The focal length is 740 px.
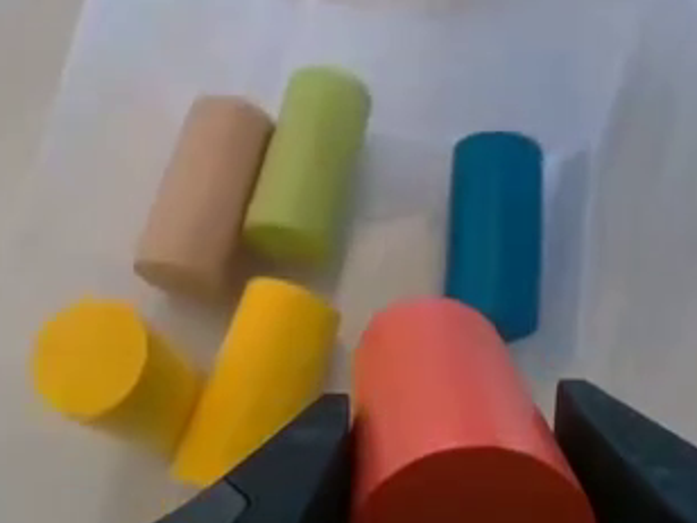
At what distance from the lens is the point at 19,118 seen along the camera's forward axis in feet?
0.913

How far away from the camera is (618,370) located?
23.4cm

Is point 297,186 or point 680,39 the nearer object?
point 297,186

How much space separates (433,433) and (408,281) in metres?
0.168

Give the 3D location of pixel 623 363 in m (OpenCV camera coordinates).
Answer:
(0.089, 0.033, 0.234)

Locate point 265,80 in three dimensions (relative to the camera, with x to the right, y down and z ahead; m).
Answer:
(-0.031, -0.068, 0.281)

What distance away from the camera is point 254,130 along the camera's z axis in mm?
236

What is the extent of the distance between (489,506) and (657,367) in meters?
0.179

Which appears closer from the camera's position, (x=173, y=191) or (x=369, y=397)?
(x=369, y=397)

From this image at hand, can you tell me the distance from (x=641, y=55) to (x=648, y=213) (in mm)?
68

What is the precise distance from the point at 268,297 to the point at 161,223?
4.3cm

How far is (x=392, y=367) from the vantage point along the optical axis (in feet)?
0.337

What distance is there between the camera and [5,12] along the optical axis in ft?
0.977

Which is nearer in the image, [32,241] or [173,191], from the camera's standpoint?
[173,191]

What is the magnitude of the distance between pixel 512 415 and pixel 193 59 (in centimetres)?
23.6

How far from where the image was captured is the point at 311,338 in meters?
0.208

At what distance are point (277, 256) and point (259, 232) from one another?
11 millimetres

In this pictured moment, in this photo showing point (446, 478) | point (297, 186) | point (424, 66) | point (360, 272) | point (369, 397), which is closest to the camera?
point (446, 478)

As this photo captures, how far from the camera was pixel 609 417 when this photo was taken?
0.295 ft

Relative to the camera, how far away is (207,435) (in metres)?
0.198

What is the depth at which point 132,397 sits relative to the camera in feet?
0.562

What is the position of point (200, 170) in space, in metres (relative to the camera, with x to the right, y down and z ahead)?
(-0.046, -0.028, 0.229)

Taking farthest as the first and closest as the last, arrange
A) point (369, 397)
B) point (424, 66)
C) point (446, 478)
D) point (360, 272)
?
point (424, 66) > point (360, 272) > point (369, 397) > point (446, 478)
